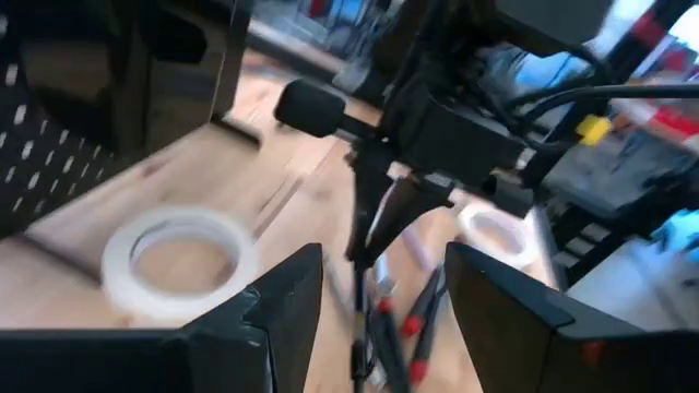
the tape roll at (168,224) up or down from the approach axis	down
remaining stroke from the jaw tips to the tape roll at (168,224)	7.2 inches
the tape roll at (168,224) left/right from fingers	left: 6.7 inches
